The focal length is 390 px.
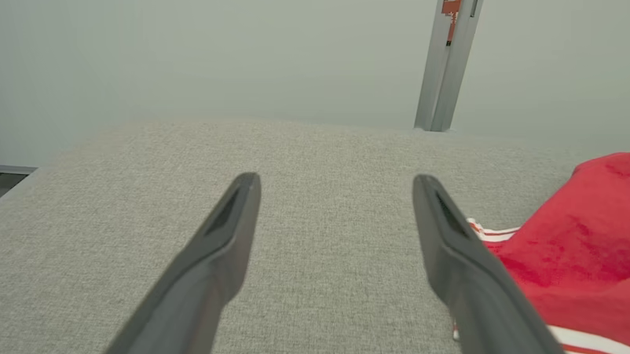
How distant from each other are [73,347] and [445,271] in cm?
22.0

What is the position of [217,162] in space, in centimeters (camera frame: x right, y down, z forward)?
(-9.6, -1.5, 37.7)

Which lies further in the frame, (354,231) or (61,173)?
(61,173)

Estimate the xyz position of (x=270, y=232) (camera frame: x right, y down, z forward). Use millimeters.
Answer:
(-33, 42, 290)

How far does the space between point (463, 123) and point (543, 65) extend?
18.1 cm

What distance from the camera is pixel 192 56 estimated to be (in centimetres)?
73.4

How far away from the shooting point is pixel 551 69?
71.5cm

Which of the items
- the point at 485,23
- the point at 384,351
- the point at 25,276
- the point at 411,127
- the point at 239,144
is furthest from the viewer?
the point at 411,127

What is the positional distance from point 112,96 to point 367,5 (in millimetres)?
540

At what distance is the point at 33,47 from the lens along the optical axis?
2.411 feet

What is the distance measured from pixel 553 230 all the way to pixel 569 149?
0.814 ft

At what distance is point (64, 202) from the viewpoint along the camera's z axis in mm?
322

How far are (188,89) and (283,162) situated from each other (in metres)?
0.481

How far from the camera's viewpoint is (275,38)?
2.327 ft

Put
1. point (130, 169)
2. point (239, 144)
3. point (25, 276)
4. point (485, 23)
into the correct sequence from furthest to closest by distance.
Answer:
point (485, 23)
point (239, 144)
point (130, 169)
point (25, 276)

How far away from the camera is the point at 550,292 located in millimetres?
230

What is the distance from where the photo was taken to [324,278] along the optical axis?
25.4cm

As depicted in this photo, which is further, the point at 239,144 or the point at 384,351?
the point at 239,144

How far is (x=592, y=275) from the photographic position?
0.249 meters

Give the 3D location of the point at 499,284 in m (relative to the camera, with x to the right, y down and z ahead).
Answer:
(0.034, 0.020, 0.070)

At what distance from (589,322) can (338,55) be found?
606 millimetres

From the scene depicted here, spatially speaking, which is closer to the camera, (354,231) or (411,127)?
(354,231)

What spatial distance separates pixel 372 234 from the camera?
0.958 feet
